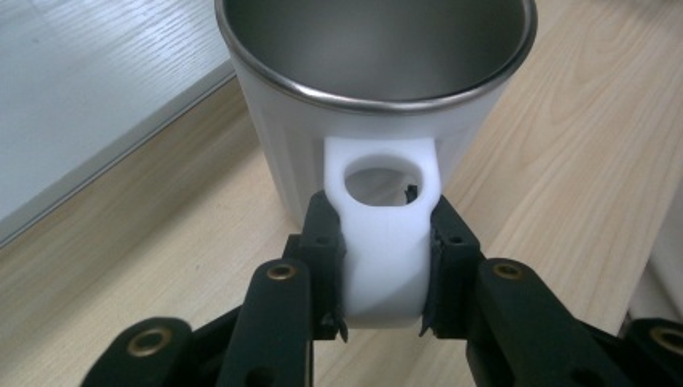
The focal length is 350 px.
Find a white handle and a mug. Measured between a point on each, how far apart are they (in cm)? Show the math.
White handle: at (385, 282), depth ~ 7.7 cm
Mug: at (366, 107), depth ~ 7.9 cm
Offset in the image plane ~ 3.9 cm
Depth offset = 7.9 - 7.7 = 0.2 cm
Distance = sqrt(offset in the image plane**2 + depth offset**2) = sqrt(3.9**2 + 0.2**2) = 3.9 cm
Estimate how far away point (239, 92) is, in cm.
20.9
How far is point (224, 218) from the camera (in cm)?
17.2
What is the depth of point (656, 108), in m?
0.223
